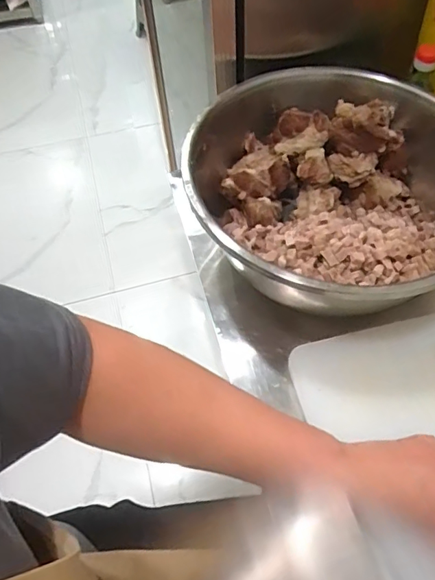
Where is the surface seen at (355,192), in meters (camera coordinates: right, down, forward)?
(0.184, -0.129, 0.634)

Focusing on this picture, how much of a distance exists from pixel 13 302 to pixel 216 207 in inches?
15.01

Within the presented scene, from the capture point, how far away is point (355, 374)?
524 millimetres

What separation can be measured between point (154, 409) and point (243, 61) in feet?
1.538

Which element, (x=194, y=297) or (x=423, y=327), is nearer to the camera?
(x=423, y=327)

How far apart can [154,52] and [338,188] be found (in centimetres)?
77.0

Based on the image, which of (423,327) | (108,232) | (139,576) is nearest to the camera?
(139,576)

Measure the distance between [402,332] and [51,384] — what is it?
37.8 centimetres

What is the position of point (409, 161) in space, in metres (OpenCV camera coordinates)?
(0.264, -0.177, 0.649)

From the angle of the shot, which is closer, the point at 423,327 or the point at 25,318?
the point at 25,318

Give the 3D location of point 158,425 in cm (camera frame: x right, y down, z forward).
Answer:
(-4.4, 10.4, 38.7)

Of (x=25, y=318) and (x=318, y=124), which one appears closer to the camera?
(x=25, y=318)

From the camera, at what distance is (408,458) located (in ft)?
1.276

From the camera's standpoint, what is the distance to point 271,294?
569 millimetres

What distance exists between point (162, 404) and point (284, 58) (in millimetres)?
472

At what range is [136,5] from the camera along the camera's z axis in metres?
2.317

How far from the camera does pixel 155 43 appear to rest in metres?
1.118

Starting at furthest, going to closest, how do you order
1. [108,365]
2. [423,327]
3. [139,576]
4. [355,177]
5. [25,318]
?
1. [355,177]
2. [423,327]
3. [139,576]
4. [108,365]
5. [25,318]

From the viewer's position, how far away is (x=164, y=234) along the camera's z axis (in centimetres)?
175.8

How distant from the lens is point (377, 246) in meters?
0.486

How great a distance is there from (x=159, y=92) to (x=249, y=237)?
0.901 m

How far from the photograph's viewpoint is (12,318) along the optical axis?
1.051 feet

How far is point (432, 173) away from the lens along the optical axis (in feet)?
2.022
